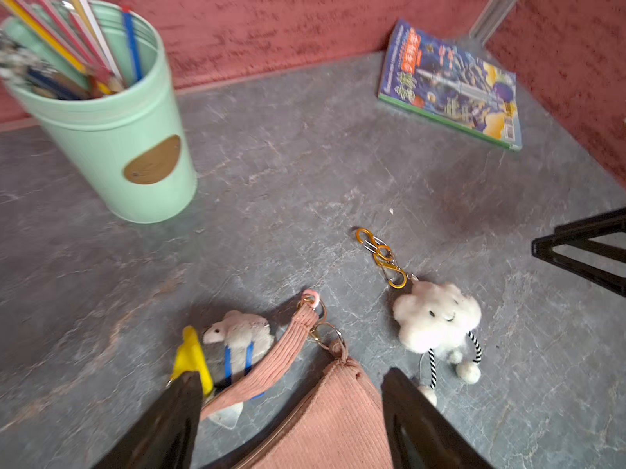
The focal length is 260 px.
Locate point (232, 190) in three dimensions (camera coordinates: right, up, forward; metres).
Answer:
(-0.103, 0.053, 0.329)

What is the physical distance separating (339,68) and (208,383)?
1.608 ft

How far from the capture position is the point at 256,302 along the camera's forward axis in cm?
28.4

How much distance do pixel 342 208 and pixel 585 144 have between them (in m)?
0.582

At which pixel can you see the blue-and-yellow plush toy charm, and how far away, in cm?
[227,349], 21.1 cm

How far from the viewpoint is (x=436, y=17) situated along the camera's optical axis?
0.571 meters

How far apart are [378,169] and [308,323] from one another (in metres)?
0.243

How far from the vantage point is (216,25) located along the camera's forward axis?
13.86 inches

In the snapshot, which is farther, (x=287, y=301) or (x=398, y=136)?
(x=398, y=136)

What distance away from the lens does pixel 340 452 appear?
0.237 m

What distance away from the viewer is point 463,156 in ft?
1.497

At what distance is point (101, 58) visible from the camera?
0.197m

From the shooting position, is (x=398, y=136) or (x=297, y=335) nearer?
(x=297, y=335)

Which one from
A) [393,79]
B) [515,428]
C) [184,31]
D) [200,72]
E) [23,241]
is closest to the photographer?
[23,241]

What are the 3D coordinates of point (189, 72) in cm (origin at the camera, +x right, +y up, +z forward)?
(-18.8, 23.0, 38.4)

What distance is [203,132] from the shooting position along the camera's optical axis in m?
0.353

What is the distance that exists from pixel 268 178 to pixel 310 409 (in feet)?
0.822

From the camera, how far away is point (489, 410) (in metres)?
0.303
